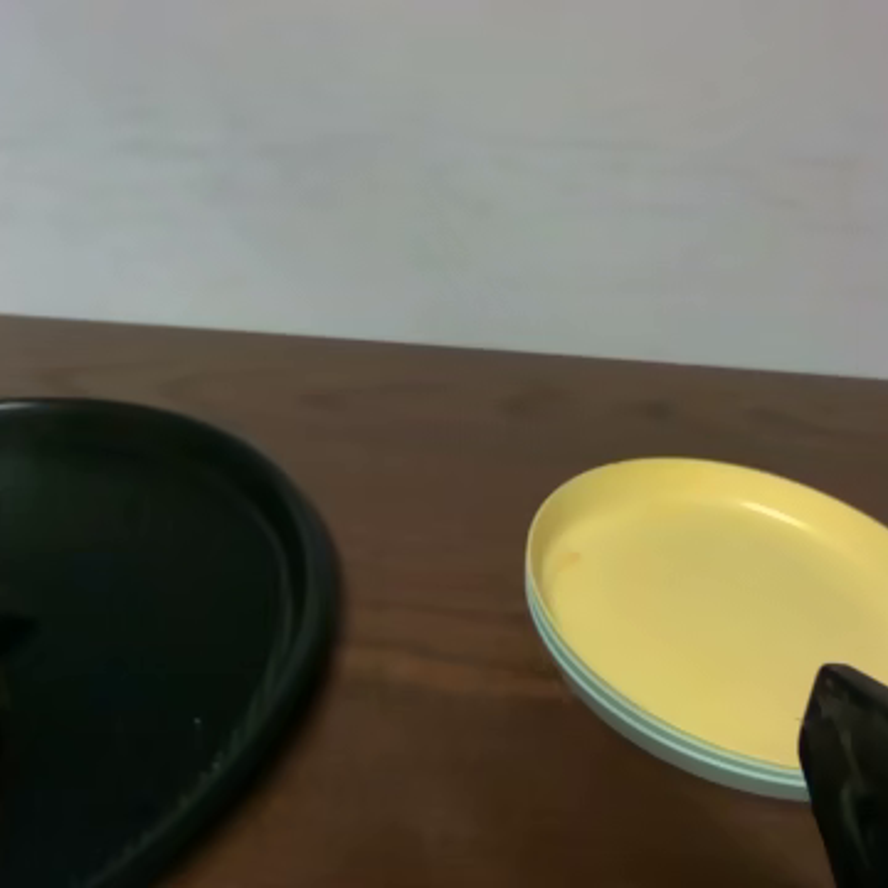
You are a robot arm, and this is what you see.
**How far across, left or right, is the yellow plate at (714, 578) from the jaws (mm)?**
144 mm to the right

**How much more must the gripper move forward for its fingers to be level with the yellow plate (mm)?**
236 mm

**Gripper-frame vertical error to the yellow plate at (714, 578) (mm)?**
138 mm down

